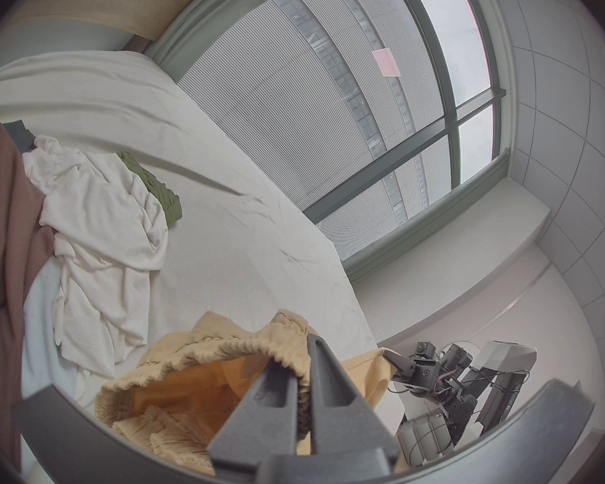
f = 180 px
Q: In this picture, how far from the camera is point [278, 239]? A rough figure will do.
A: Roughly 2 ft from the viewpoint.
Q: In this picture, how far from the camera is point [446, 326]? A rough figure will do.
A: Roughly 6 ft from the viewpoint.
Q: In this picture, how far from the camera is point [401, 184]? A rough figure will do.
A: Roughly 5 ft from the viewpoint.
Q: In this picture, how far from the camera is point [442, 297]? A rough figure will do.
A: Roughly 5 ft from the viewpoint.
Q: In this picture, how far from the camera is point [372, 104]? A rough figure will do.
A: Roughly 4 ft from the viewpoint.
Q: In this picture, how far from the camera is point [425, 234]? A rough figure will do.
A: Roughly 6 ft from the viewpoint.
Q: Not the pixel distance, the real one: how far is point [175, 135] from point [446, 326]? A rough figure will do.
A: About 10 ft.
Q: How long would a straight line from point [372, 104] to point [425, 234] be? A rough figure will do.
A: It comes to 5 ft.
